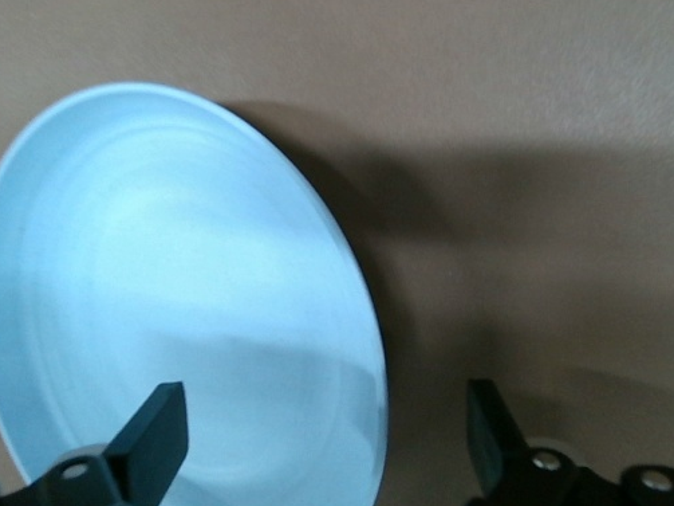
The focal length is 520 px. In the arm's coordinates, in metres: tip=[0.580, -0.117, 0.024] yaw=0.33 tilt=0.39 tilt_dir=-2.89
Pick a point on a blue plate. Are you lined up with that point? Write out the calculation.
Blue plate: at (153, 246)
Going straight down, the gripper lands at: (354, 366)
Offset right in the picture: about -0.093 m
Offset up in the picture: about 0.038 m
Picture right, in the arm's axes = (cos(yaw), sin(yaw)) = (cos(0.33), sin(0.33)) = (0.946, 0.324)
Picture up, in the arm's axes = (-sin(yaw), cos(yaw)) = (-0.324, 0.946)
Move = offset right * picture right + offset up * picture up = -0.093 * (0.946, 0.324) + 0.038 * (-0.324, 0.946) = (-0.100, 0.006) m
Goal = tip + move = (0.580, -0.117) + (-0.100, 0.006) = (0.480, -0.111) m
Length of the move = sqrt((-0.100)^2 + 0.006^2) = 0.100 m
Lined up (within 0.02 m)? 0.100 >= 0.02, so no
